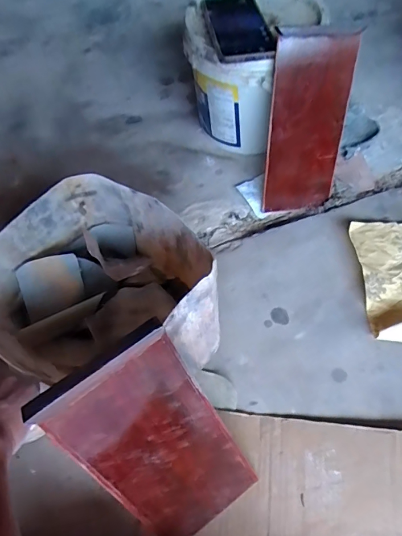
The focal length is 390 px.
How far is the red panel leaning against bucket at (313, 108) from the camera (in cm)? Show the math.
Edge pixels: (320, 25), (304, 208)
True span ~ 26.2 cm
Span in pixels = sqrt((320 - 304)**2 + (208 - 25)**2) = 184 px
Distance from the camera = focal length * true span / span in pixels = 390 * 26.2 / 184 = 55.5 cm
